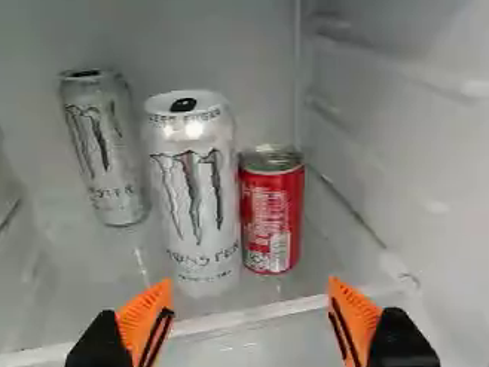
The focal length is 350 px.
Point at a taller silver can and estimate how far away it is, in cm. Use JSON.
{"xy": [189, 122], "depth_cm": 22.2}
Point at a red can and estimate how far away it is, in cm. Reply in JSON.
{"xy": [271, 170], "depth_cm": 27.0}
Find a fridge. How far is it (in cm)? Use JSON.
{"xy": [473, 39], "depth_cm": 21.0}
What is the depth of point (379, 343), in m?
0.137
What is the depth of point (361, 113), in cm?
34.2
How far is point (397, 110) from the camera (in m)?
0.291
